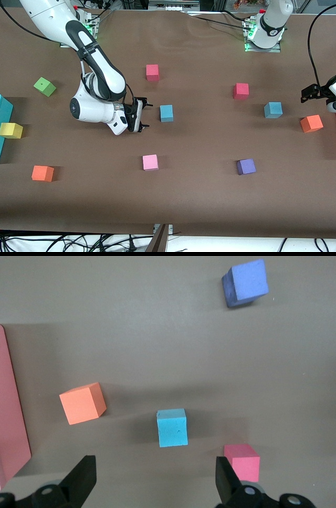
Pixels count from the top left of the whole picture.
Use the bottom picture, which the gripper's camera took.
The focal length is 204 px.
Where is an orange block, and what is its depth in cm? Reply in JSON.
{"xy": [82, 403], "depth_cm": 38.6}
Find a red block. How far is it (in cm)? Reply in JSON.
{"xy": [241, 461], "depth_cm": 42.3}
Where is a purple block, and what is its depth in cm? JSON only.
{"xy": [246, 282], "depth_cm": 35.8}
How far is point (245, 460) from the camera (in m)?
0.422
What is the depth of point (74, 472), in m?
0.123
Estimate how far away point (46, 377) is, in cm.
43.3
